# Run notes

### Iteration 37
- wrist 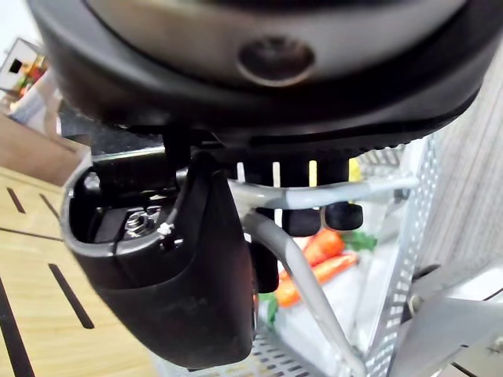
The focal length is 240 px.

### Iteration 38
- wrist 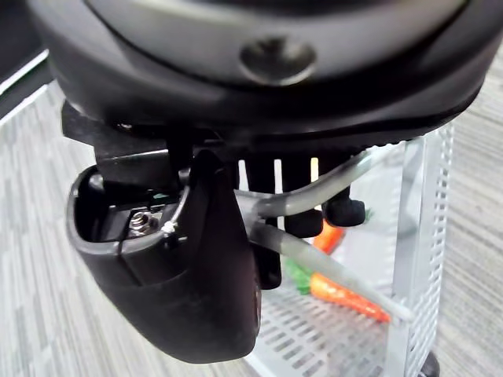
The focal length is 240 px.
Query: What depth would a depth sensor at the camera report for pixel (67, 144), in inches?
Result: 28.6 inches
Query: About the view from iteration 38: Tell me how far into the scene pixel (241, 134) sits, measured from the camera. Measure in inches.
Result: 2.5 inches
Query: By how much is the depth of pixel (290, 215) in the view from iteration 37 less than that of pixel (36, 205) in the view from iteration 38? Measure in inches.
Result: 22.3 inches
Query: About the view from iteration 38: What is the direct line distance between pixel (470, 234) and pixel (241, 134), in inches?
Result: 17.1 inches
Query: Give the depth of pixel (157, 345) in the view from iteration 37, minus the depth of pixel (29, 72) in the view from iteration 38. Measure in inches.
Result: -34.0 inches
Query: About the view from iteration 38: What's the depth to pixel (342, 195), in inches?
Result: 4.5 inches
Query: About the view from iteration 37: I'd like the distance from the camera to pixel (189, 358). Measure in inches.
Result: 2.9 inches
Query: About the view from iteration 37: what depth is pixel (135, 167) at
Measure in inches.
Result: 2.2 inches
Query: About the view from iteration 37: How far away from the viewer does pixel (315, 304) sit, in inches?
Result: 4.6 inches
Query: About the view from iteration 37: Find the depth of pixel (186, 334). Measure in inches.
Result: 2.5 inches
